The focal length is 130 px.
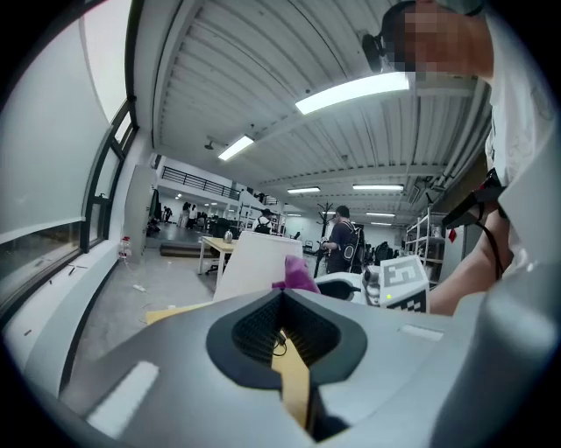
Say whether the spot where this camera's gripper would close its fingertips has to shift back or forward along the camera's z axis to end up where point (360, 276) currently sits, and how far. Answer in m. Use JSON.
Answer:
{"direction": "forward", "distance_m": 0.100}

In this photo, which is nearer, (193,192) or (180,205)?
(193,192)

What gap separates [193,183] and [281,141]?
4.894m

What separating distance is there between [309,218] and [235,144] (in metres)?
3.990

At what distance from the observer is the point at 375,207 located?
14.801ft

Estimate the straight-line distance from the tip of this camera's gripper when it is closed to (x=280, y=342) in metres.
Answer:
0.430

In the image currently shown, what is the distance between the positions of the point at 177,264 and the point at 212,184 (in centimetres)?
416.8

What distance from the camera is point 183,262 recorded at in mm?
2616

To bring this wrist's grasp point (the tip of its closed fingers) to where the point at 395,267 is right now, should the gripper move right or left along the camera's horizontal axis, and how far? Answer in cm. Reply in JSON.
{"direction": "right", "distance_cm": 16.3}

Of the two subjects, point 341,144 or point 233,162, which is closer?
point 341,144

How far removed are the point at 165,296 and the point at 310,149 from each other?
11.572 feet

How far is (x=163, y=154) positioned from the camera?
2776mm

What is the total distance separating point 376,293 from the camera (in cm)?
14.6

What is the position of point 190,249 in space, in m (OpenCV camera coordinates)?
(-2.409, 0.701, 3.179)

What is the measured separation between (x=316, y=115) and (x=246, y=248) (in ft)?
6.756

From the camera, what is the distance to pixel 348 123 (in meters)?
1.624

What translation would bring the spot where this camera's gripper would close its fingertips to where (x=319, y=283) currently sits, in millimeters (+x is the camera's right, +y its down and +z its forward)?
(67, 60, 121)

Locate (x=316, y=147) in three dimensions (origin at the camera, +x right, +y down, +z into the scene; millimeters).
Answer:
(760, -1561, 2412)

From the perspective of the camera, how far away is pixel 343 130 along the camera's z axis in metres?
1.800

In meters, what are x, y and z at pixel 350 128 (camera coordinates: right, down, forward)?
(1.134, -1.544, 1.699)

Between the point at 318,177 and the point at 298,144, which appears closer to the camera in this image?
the point at 298,144

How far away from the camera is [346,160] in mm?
2604

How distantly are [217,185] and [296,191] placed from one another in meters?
3.594

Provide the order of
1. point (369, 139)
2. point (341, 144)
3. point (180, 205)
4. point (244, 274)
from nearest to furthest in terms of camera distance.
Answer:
point (244, 274), point (369, 139), point (341, 144), point (180, 205)

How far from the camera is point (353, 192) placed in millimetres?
4156

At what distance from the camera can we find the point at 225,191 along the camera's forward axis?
17.794 feet

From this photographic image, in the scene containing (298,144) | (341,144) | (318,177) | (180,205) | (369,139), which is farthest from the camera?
(180,205)
